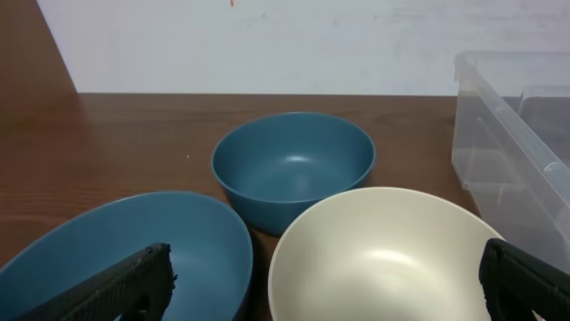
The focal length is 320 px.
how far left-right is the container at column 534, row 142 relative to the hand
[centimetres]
From here, 13.8cm to the right.

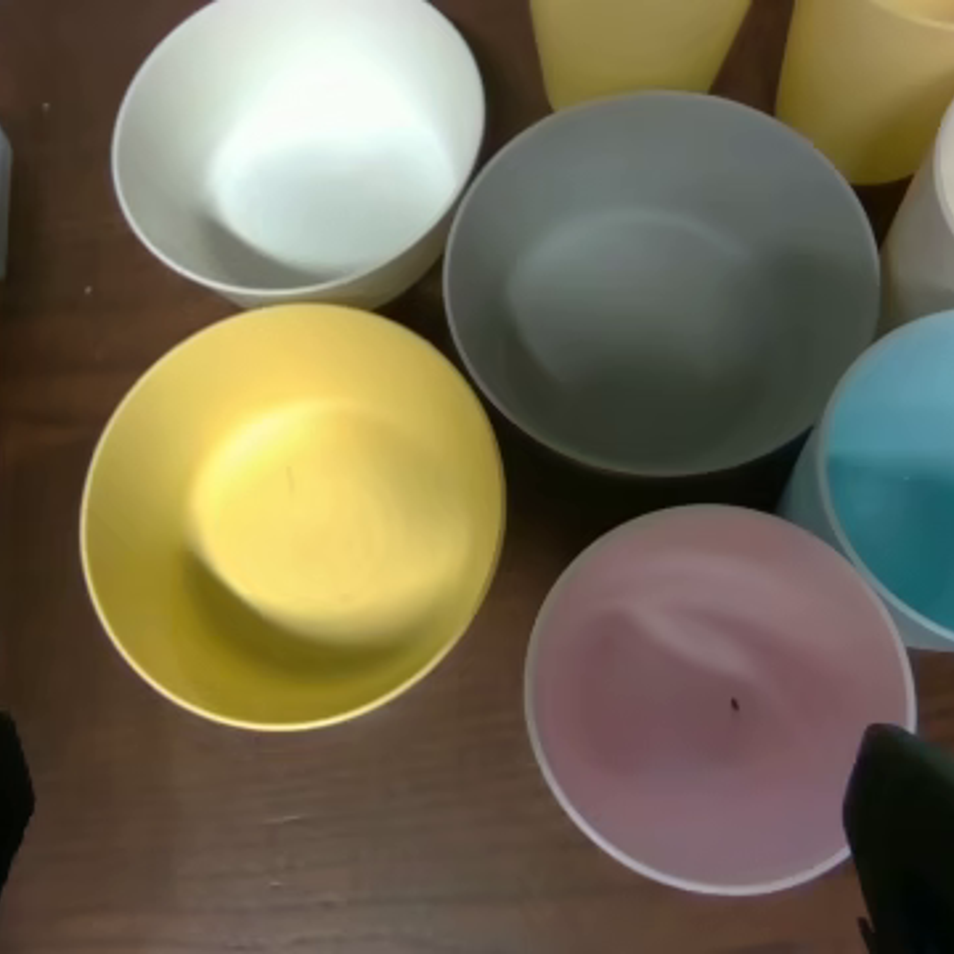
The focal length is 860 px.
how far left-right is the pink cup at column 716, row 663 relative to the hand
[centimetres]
From here, 8.4cm to the right.

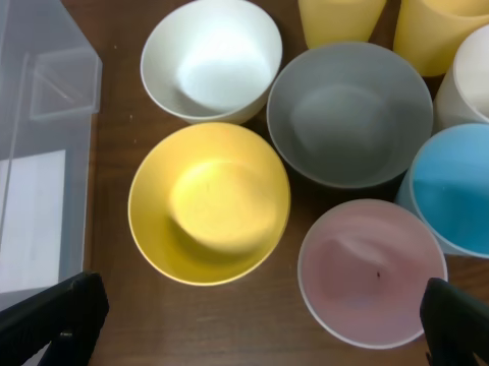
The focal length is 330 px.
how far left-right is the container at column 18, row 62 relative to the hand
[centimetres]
From here, 15.7cm to the left.

